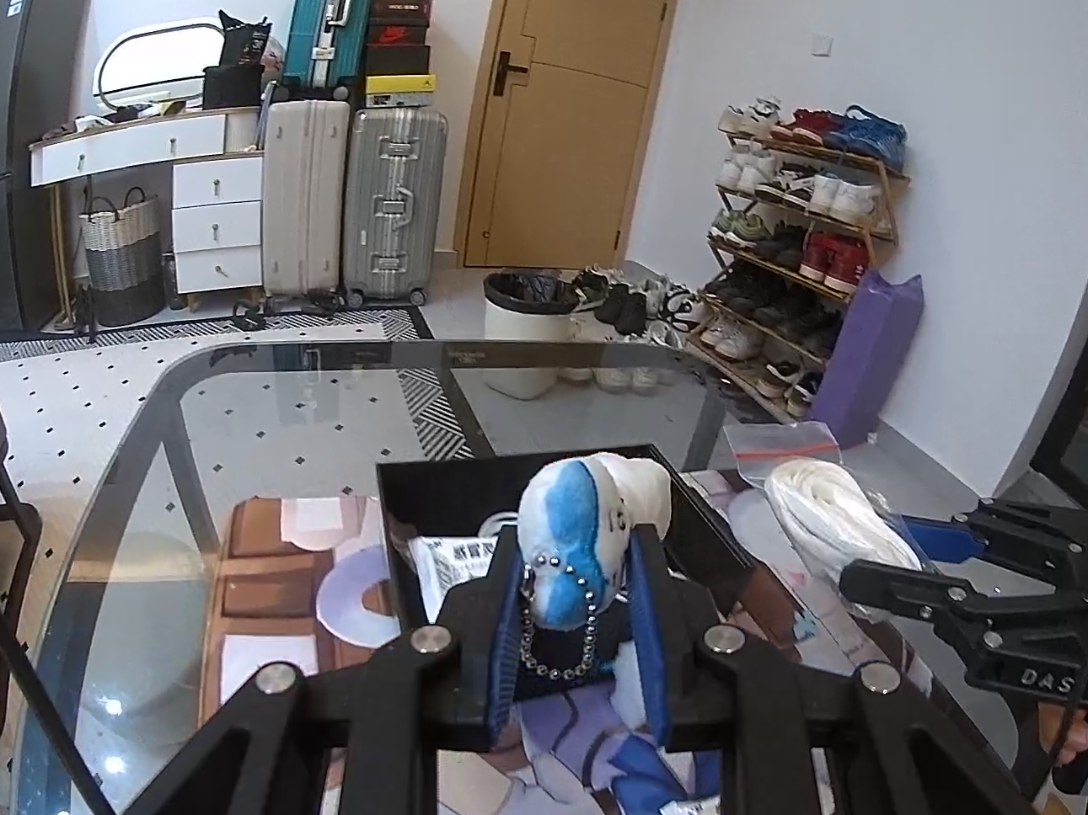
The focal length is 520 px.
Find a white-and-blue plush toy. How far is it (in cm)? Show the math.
Position in the image: (581, 509)
Edges: (585, 456), (608, 605)
Apparent size = √((608 − 585)² + (605 − 456)²) = 151 px
Actual size ≈ 3.3 cm
Depth = focal length × actual size / apparent size = 520 × 3.3 / 151 = 11.4 cm
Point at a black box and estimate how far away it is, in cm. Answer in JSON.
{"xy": [383, 57], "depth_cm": 143.1}
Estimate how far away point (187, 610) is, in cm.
21.8
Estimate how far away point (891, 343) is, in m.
1.33
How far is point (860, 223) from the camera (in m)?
1.28
